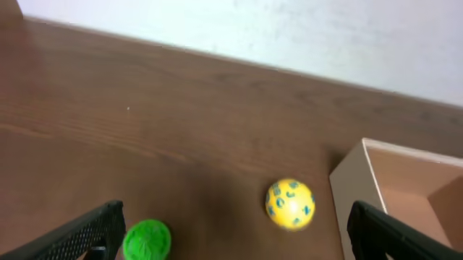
In this picture, the green round toy is positioned, with respect to the yellow ball, to the left.
best vertical move in the frame to get away from the green round toy: up
